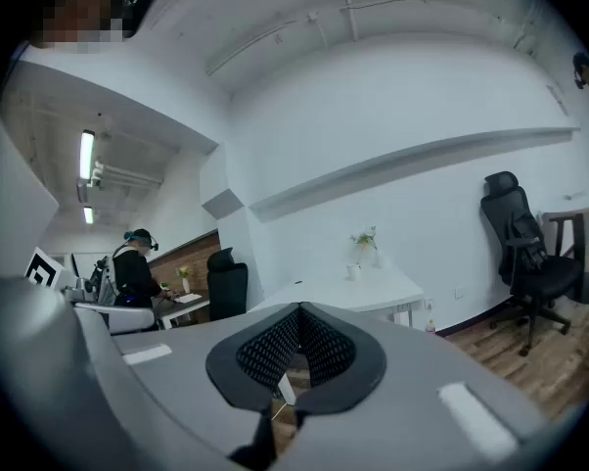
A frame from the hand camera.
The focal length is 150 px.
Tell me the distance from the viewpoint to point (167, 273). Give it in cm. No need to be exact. 231 centimetres.
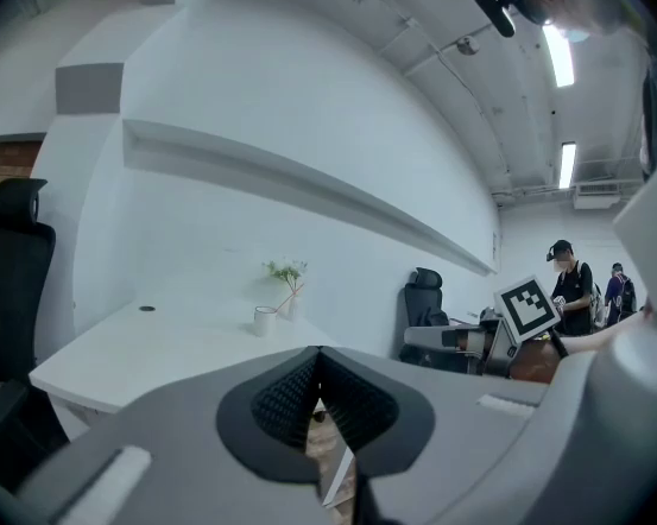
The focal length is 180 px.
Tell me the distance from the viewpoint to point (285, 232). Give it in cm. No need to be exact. 87 centimetres.
